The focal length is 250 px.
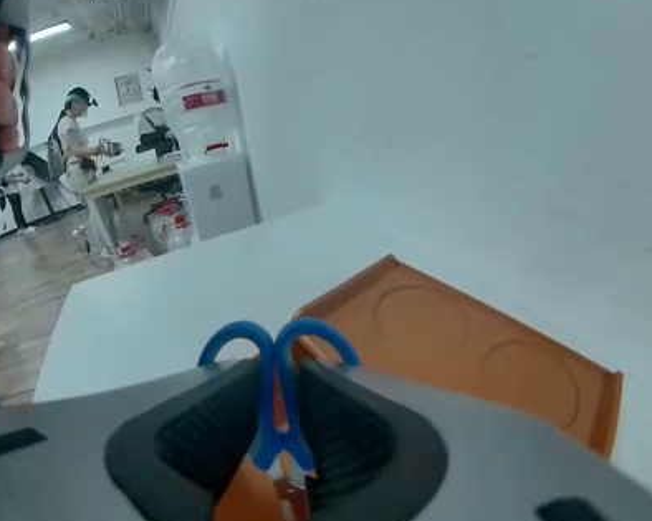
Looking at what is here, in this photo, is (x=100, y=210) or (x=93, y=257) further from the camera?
(x=93, y=257)

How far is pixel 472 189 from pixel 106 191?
2.078 meters

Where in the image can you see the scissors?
[273, 364]

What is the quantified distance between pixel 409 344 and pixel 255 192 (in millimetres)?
1018

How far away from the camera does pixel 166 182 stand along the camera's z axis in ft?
9.812

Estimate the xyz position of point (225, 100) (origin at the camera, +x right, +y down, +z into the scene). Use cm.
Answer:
(-39.8, -67.2, 86.3)

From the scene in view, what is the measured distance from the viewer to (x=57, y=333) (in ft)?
0.795

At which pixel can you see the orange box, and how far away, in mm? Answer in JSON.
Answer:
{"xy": [480, 358], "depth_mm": 182}

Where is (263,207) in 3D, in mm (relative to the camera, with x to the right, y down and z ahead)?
(-263, -228, 1034)

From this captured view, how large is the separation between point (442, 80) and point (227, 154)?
93.5 centimetres

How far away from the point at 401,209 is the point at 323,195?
25.2cm

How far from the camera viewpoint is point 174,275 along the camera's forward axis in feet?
1.223

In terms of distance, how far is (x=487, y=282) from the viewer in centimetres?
33.7

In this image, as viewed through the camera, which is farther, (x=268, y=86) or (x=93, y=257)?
(x=93, y=257)

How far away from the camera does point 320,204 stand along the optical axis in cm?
65.8

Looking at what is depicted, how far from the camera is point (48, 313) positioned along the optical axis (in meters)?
1.378

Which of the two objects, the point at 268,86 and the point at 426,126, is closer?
the point at 426,126

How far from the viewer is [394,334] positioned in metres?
0.200

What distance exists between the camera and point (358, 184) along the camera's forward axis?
502 millimetres
